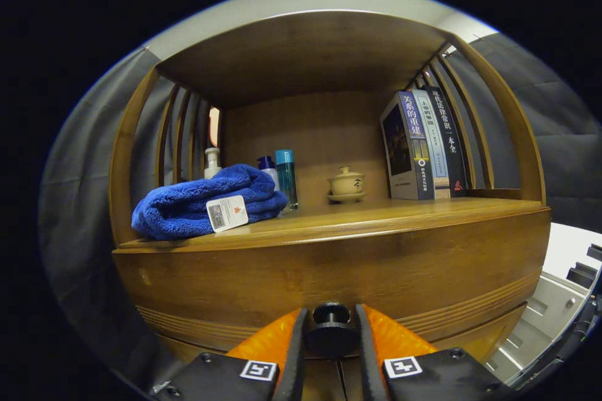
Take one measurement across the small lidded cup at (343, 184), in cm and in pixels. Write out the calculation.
Real size ≈ 7.2 cm
Edge pixels: (329, 186), (362, 183)
Apparent size = √((362 - 329)² + (186 - 183)²) = 33 px
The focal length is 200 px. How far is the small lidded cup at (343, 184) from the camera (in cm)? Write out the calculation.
Depth = focal length · real size / apparent size = 200 · 7.2 / 33 = 43.6 cm
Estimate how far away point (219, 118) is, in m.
0.437
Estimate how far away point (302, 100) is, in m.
0.461
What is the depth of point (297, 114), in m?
0.471
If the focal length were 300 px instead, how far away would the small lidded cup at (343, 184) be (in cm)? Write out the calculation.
Depth = focal length · real size / apparent size = 300 · 7.2 / 33 = 65.5 cm
